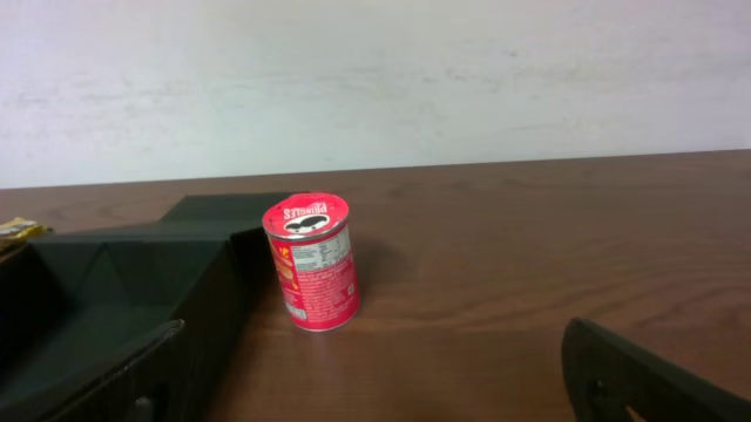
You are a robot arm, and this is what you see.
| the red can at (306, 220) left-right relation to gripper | left |
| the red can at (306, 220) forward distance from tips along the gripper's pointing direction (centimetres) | 19.9 |
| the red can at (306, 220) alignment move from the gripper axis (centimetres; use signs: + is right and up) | (-5.3, -6.3) |
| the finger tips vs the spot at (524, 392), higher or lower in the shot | higher |
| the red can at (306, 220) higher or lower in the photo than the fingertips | higher |
